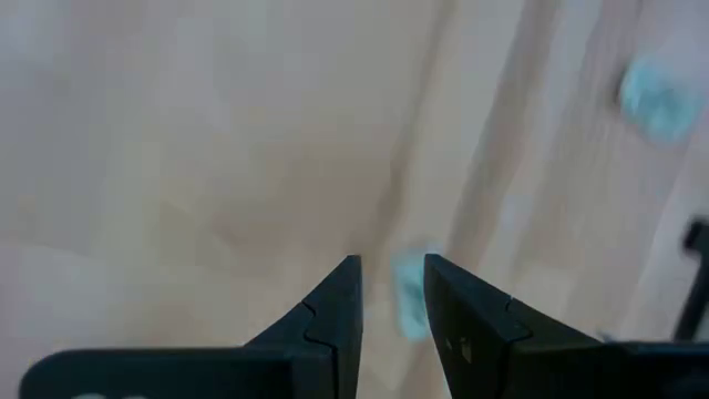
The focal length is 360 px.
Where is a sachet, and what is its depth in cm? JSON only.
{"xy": [411, 292], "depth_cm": 21.8}
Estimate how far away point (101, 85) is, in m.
0.179
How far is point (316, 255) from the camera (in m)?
0.208
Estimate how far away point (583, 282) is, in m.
0.234
